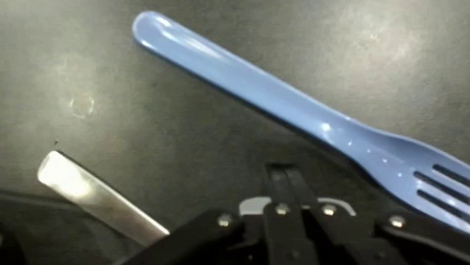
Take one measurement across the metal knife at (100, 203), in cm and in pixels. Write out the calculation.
True size ≈ 1.8 cm
Edge pixels: (92, 216), (111, 187)
Apparent size = √((111 - 92)² + (216 - 187)²) = 35 px
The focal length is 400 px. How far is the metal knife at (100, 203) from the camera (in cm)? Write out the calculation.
Depth = focal length · true size / apparent size = 400 · 1.8 / 35 = 20.6 cm
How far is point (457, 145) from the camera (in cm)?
18.4
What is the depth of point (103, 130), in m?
0.205
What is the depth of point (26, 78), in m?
0.210
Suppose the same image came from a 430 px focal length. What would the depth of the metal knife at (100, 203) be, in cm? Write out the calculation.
Depth = focal length · true size / apparent size = 430 · 1.8 / 35 = 22.1 cm
